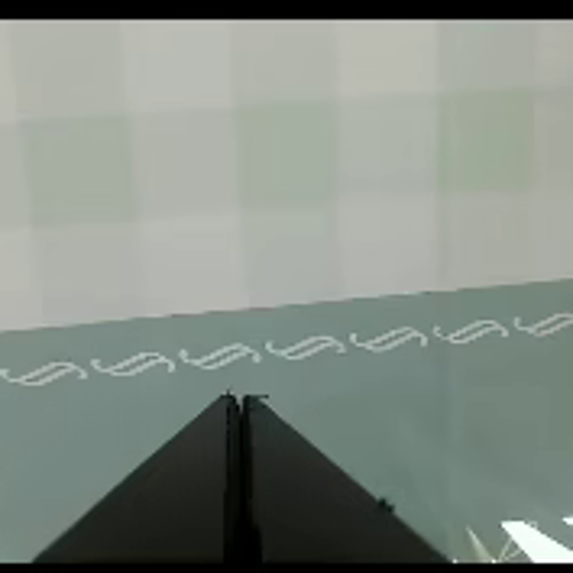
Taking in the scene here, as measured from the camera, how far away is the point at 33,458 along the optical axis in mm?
311

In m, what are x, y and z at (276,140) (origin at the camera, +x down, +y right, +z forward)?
(-0.056, -0.004, 0.299)

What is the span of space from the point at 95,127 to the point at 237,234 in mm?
67

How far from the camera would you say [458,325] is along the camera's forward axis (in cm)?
32.6

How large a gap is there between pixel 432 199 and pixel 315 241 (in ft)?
0.162

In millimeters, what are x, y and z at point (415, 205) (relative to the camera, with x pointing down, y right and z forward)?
(-32, 51, 312)

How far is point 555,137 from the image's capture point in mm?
315

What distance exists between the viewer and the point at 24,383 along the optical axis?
0.304 meters

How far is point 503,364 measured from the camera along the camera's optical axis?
1.092 feet

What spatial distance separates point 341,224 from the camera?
1.016ft

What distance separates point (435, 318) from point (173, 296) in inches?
4.26

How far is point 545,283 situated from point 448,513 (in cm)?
10.9

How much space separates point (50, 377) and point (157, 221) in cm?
7.6

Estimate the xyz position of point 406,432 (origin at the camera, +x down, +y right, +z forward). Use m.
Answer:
(0.062, 0.051, 0.333)

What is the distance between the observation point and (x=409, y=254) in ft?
1.038

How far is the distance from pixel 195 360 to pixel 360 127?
0.113m

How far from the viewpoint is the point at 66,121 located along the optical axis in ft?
0.936

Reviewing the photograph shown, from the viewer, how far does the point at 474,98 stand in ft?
1.006
